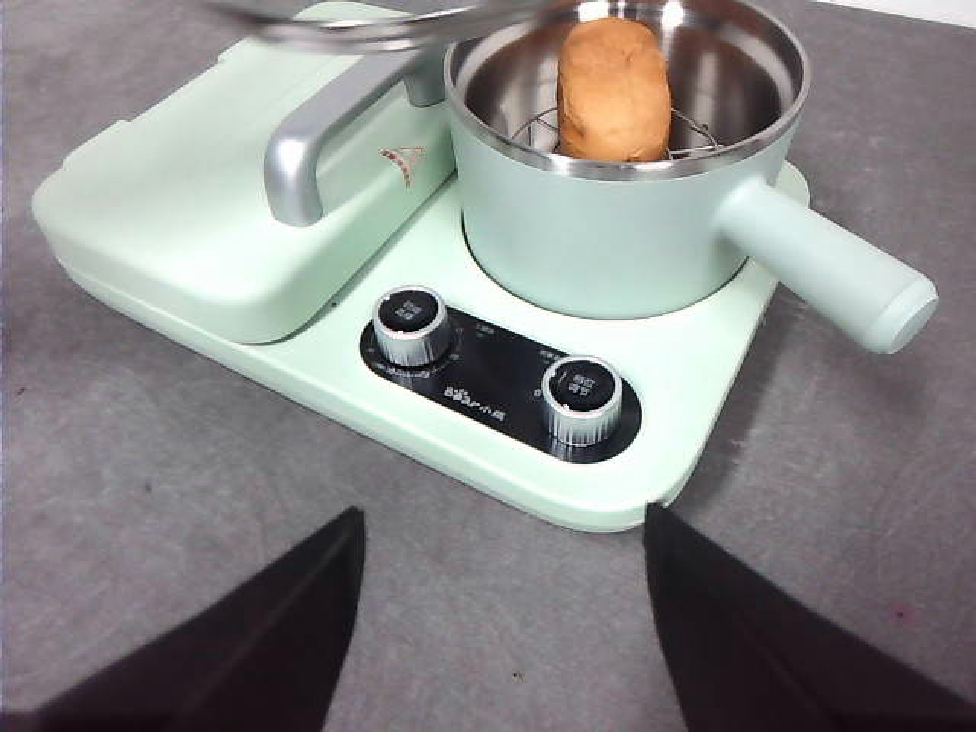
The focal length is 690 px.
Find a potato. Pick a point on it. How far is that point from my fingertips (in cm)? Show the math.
Where the fingertips would meet: at (505, 528), depth ≈ 12.3 cm
Potato: at (613, 87), depth ≈ 30.4 cm
Ahead = object depth - fingertip depth = 30.4 - 12.3 = 18.1 cm
Right of the fingertips ≈ 4.9 cm
Down from the fingertips ≈ -15.1 cm
Total distance = sqrt(ahead^2 + right^2 + down^2) = sqrt(18.1^2 + 4.9^2 + (-15.1)^2) = 24.1 cm
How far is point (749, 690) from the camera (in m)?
0.080
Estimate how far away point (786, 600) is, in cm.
8.7
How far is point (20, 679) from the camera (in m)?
0.287
